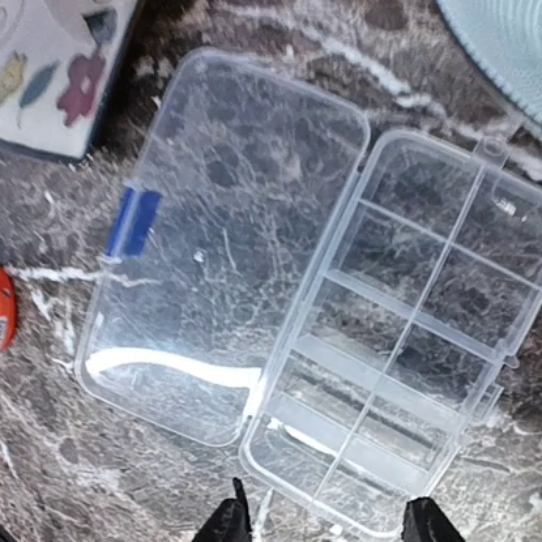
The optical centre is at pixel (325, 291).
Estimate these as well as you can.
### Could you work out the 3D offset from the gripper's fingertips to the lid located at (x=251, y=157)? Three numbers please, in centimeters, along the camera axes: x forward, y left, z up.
(6.7, 2.8, 10.2)

